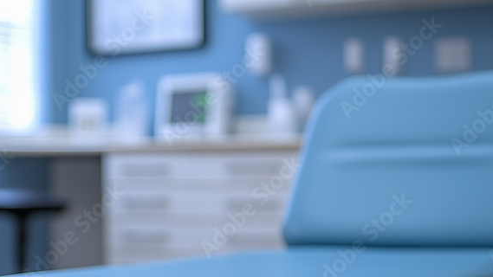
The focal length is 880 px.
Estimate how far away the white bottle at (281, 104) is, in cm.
397.7
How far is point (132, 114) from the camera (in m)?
4.383
